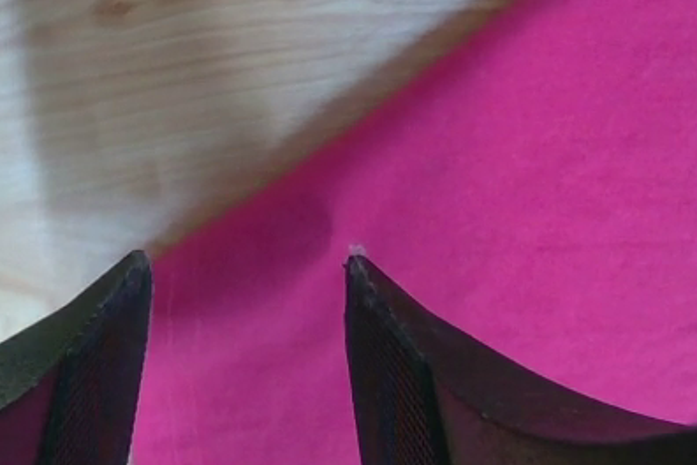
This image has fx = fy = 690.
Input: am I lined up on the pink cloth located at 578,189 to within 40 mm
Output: no
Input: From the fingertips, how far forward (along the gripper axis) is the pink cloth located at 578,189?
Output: 3.4 cm
